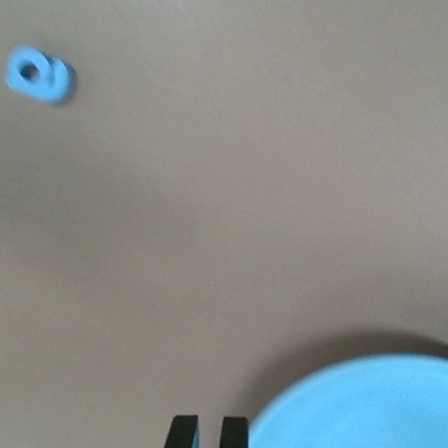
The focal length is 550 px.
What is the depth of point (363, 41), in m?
0.277
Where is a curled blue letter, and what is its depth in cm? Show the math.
Pixel: (43, 74)
Endpoints: (7, 62), (73, 90)
Size in the image = sqrt((73 - 7)^2 + (90 - 62)^2) = 72 px
Real size: about 3.8 cm
Depth = focal length * real size / size in the image = 550 * 3.8 / 72 = 29.0 cm
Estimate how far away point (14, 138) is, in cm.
31.4
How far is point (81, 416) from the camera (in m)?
0.356
